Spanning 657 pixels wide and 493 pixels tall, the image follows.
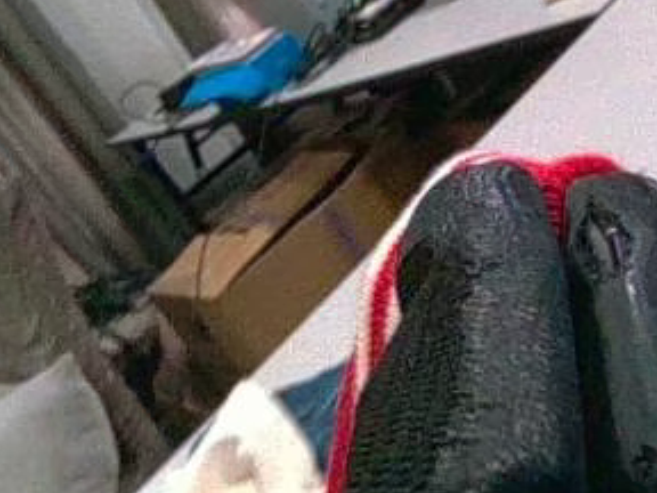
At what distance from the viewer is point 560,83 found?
2.908ft

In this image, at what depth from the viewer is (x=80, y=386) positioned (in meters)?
1.239

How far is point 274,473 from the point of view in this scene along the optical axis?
1.227 feet

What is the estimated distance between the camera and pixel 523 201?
0.078m

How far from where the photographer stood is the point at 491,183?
0.080 metres

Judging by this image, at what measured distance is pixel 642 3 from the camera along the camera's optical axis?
93.1cm

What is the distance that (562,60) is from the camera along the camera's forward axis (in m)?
0.927

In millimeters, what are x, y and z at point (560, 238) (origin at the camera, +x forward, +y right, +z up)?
(78, 20, 1)

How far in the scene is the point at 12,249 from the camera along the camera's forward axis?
1277 mm

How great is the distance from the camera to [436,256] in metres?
0.072

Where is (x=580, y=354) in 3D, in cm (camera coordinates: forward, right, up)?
(6.6, 1.8, -0.8)

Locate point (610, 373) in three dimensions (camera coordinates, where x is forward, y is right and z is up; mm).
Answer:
(63, 19, -9)
